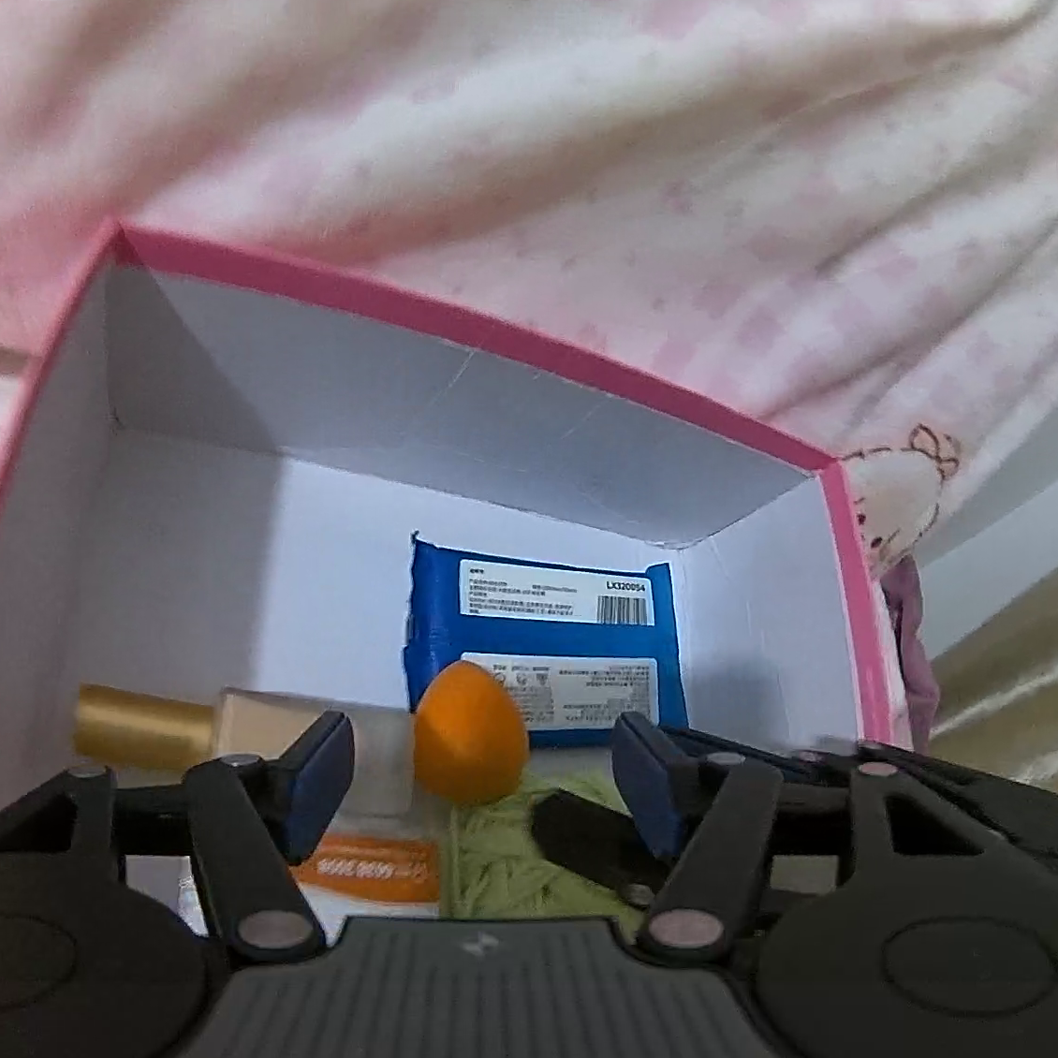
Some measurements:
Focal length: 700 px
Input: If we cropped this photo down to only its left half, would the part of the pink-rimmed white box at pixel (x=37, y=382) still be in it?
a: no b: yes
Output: b
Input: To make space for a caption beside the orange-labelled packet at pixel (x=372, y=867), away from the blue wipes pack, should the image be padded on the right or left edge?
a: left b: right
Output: a
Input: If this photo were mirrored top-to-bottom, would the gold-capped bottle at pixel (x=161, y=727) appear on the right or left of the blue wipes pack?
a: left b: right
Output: a
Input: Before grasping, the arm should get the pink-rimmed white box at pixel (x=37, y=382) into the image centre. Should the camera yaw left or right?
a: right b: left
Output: b
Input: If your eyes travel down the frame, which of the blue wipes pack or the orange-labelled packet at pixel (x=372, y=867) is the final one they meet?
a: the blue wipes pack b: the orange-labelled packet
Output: b
